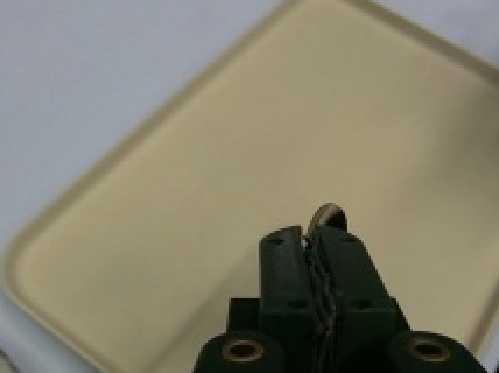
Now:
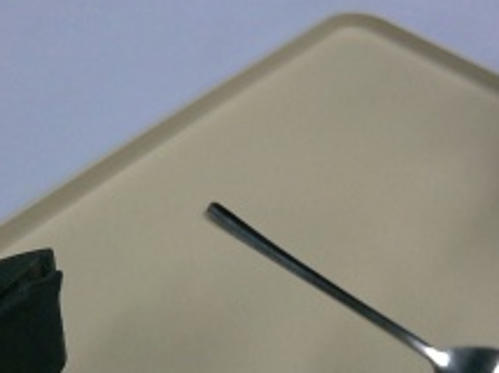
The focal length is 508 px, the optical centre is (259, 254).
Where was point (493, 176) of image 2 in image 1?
[435, 132]
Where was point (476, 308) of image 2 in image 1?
[418, 242]
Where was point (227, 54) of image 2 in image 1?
[214, 29]
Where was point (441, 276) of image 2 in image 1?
[393, 219]
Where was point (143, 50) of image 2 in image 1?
[141, 29]
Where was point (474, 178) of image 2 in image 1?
[421, 135]
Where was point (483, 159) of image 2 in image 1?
[429, 118]
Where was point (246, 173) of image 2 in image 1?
[241, 143]
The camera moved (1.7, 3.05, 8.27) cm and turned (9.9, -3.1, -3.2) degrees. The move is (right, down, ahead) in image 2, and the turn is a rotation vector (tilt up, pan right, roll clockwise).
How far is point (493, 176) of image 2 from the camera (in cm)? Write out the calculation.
Match in image 1: (435, 132)
Lens distortion: small
Corrected for the turn = (435, 132) rotated by (-9.9, 3.1, 3.2) degrees = (466, 231)
Parallax in y = 231 − 176 = 55 px
Pixels from centre = 231 − 254 = -23 px
Depth = (focal length × move down − pixels from centre × move ahead) ÷ parallax = (508 × 3.05 − (-23) × 8.27) ÷ 55 = (1549.4 − (-190.21)) ÷ 55 = 1739.61 ÷ 55 = 31.6 cm
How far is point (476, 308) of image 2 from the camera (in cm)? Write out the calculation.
Match in image 1: (418, 242)
Lens distortion: small
Corrected for the turn = (418, 242) rotated by (-9.9, 3.1, 3.2) degrees = (449, 341)
Parallax in y = 341 − 308 = 33 px
Pixels from centre = 341 − 254 = 87 px
Depth = (focal length × move down − pixels from centre × move ahead) ÷ parallax = (508 × 3.05 − 87 × 8.27) ÷ 33 = (1549.4 − 719.49) ÷ 33 = 829.91 ÷ 33 = 25.1 cm
